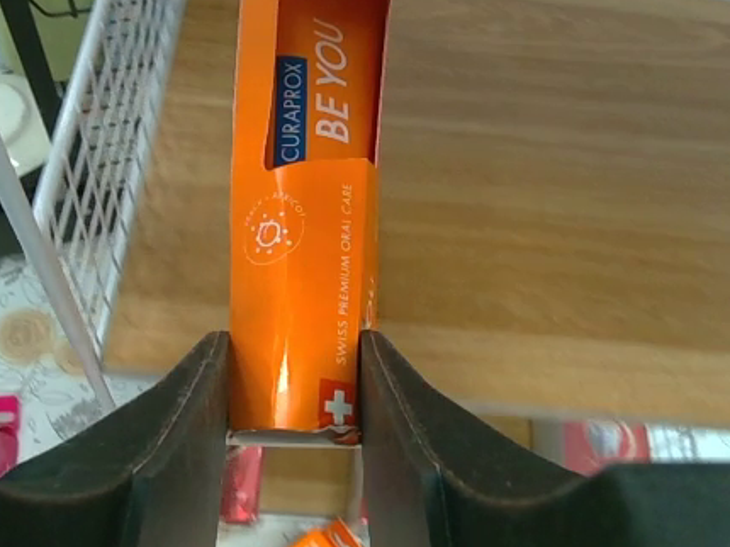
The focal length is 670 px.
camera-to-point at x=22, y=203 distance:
0.10 meters
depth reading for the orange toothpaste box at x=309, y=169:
0.15 meters
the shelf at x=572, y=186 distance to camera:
0.23 meters
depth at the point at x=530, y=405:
0.19 meters
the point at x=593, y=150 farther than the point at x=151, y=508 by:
0.18 meters
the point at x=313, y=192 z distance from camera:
0.15 meters
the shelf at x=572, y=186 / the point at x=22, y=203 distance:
0.18 meters
